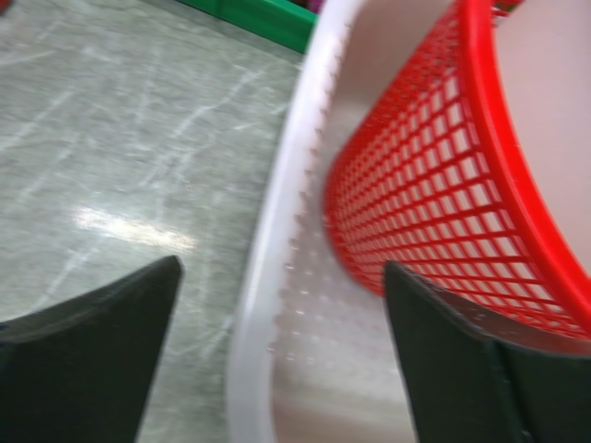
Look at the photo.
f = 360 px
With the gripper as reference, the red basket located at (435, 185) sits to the right.
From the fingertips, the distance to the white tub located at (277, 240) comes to 0.8 in.
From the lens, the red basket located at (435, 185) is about 6.6 in away.
